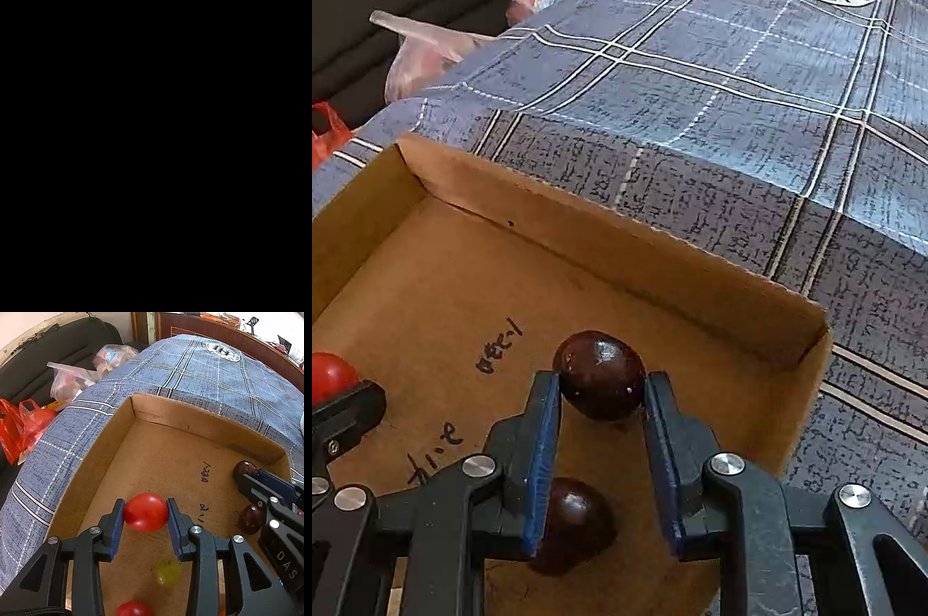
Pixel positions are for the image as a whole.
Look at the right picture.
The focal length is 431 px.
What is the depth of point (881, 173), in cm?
17.1
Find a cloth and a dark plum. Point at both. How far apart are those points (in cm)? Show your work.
Cloth: pixel (900, 258), depth ≈ 13.5 cm
Dark plum: pixel (600, 375), depth ≈ 11.7 cm
Gap in the image plane ≈ 12.0 cm
Depth gap = 13.5 - 11.7 = 1.8 cm
Total distance = √(gap in the image plane² + depth gap²) = √(12.0² + 1.8²) = 12.1 cm
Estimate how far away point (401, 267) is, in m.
0.19
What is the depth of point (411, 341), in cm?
16.3
